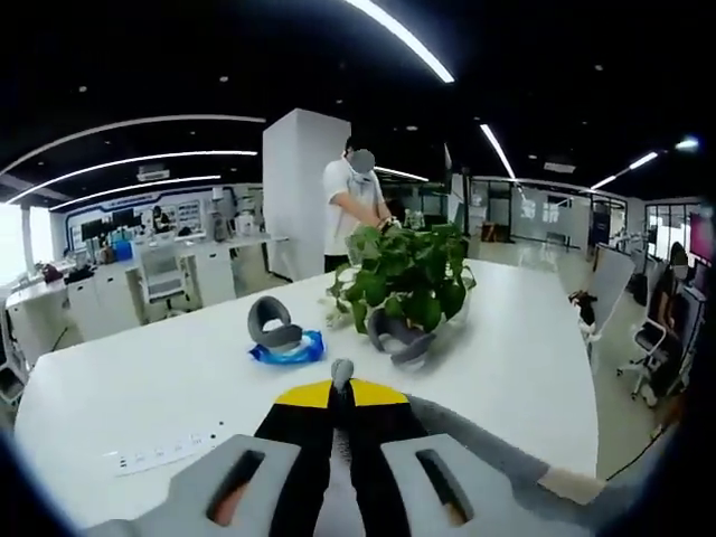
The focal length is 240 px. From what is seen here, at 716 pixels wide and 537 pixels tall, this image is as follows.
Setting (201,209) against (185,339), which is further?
(201,209)

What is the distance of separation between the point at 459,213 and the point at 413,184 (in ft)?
13.909

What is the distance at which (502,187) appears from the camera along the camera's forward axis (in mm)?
5417

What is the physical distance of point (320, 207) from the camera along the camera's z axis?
319.9 cm

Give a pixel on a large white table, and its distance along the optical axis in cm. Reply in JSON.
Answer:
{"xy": [503, 336], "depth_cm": 56.3}

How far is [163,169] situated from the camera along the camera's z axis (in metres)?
4.213

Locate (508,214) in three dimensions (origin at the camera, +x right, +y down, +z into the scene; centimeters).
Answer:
(429.1, -158.2, 529.4)

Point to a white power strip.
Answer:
(168, 453)

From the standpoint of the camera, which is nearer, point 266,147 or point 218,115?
point 218,115

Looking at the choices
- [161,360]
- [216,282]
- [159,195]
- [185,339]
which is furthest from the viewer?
[159,195]

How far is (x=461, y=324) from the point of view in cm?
65.6

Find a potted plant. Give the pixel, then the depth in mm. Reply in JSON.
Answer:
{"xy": [408, 274], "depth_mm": 518}

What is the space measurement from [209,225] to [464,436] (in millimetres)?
3567

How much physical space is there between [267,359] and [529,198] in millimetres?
6875

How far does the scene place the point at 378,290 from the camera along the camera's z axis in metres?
0.547

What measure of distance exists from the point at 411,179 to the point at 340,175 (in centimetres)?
475.4

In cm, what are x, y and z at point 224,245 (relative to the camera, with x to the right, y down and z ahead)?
(-142.6, -30.0, 238.7)

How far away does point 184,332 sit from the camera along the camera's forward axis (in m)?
0.593

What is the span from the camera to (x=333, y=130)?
3166 mm

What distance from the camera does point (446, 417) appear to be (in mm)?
100
